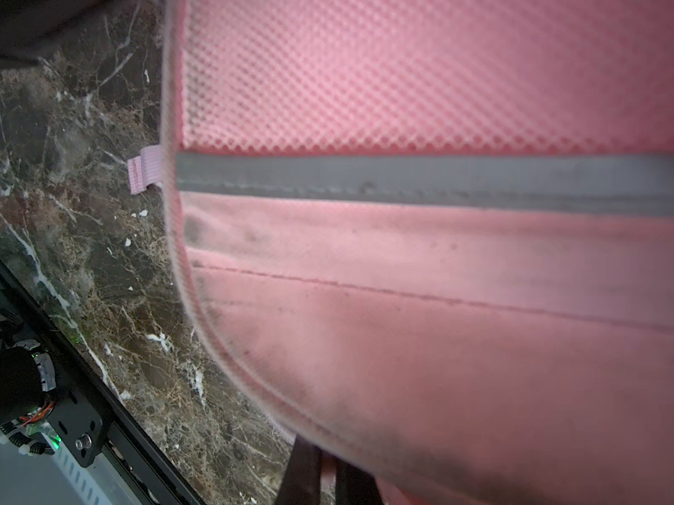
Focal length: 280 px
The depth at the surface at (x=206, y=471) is twenty-two centimetres.
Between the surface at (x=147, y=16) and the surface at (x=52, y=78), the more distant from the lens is the surface at (x=52, y=78).
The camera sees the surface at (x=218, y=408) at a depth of twenty-one centimetres.
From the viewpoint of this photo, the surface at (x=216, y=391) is twenty-one centimetres away.
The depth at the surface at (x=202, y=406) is twenty-two centimetres.
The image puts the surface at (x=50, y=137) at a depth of twenty-six centimetres.
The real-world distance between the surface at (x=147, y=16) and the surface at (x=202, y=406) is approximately twenty-eight centimetres.
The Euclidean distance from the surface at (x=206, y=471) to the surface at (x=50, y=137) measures thirty-two centimetres.
